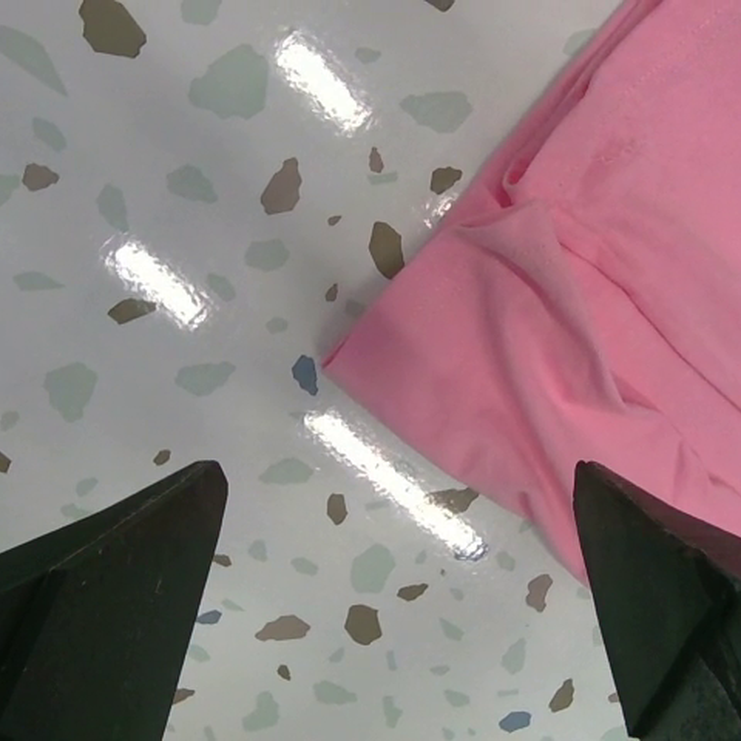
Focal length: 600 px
Along the gripper's pointing direction, the shirt seen at [544, 278] lies ahead of the fingertips by 4.0 inches.
To reach the shirt seen at [544, 278], the hand has to go right.
